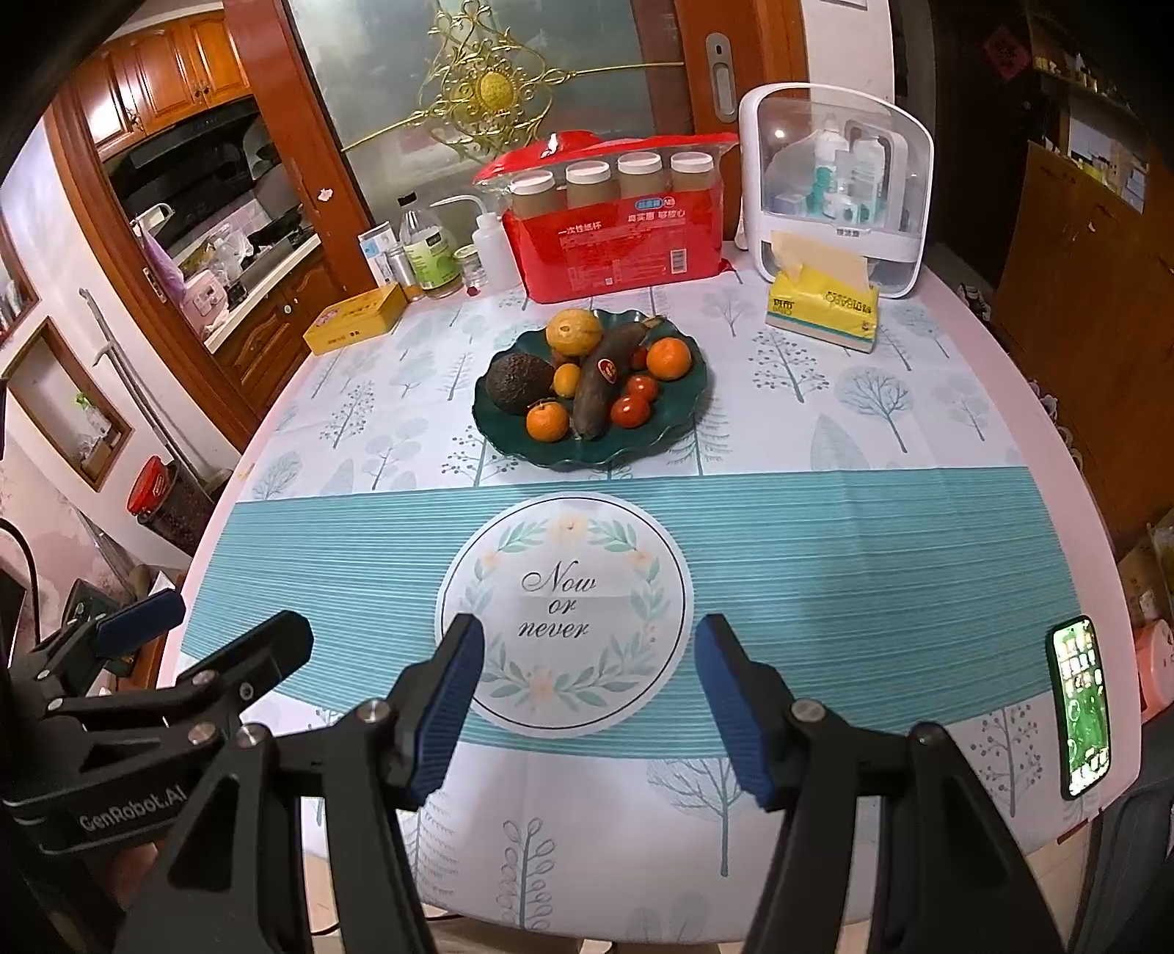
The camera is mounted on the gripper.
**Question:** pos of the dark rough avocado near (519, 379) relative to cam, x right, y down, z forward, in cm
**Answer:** (-6.7, -12.2, 41.8)

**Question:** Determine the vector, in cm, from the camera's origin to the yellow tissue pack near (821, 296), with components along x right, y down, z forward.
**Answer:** (26.4, -23.7, 42.0)

